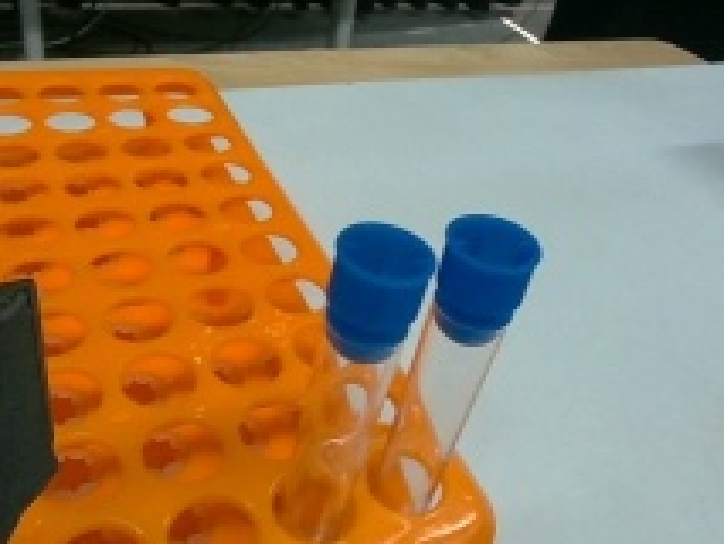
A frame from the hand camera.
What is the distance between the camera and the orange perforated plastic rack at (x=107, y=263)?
0.212m
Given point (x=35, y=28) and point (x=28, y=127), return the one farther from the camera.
Point (x=35, y=28)
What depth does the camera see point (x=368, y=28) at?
2.293m
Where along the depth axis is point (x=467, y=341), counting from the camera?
0.134m
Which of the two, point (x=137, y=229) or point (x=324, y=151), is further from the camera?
Point (x=324, y=151)
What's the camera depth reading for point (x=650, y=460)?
0.253m
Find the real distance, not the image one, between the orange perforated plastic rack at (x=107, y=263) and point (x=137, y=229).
0.018m
